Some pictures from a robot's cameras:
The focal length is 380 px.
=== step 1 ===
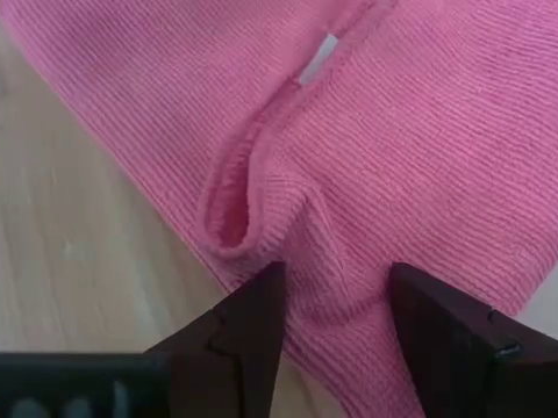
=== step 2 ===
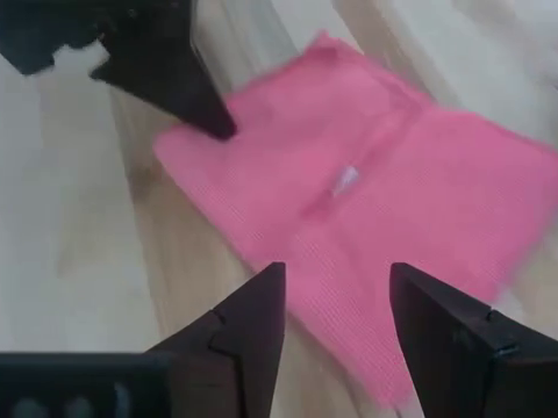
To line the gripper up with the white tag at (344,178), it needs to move 1.4 centimetres to the right.
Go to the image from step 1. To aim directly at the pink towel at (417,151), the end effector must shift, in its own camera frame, up.
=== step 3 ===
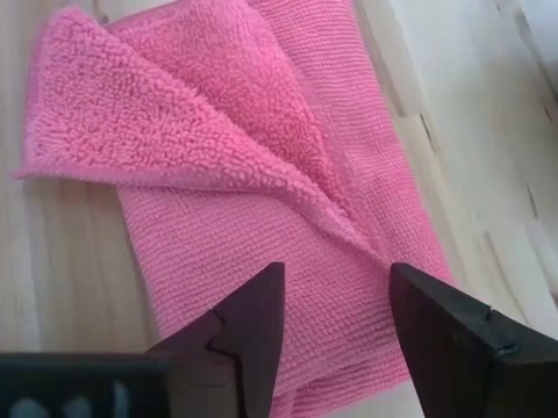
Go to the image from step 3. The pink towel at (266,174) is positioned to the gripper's left.
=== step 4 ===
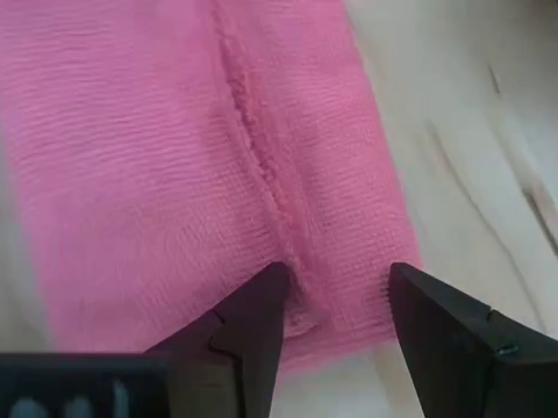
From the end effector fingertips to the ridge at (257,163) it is 4.4 centimetres.
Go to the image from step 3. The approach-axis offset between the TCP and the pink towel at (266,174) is 2.2 centimetres.
